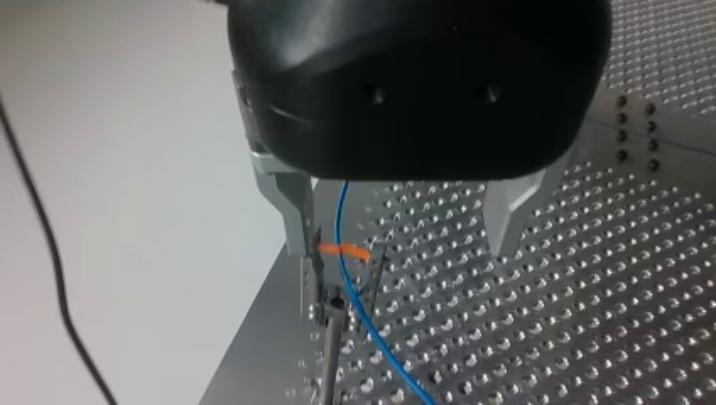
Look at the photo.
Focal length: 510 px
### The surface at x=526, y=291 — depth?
about 15 inches

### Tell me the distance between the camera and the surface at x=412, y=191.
about 17 inches

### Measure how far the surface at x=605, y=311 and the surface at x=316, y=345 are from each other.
about 8 inches

